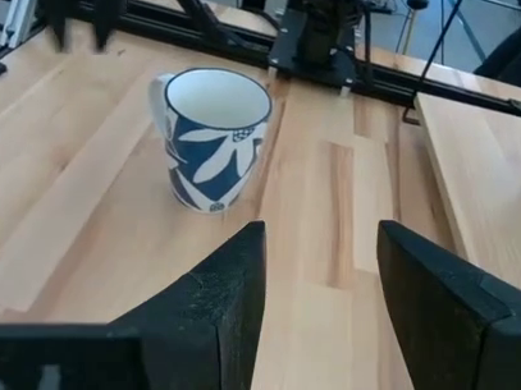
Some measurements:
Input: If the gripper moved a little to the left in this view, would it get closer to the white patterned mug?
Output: Yes
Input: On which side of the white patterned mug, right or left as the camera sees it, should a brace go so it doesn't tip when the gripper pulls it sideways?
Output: Right
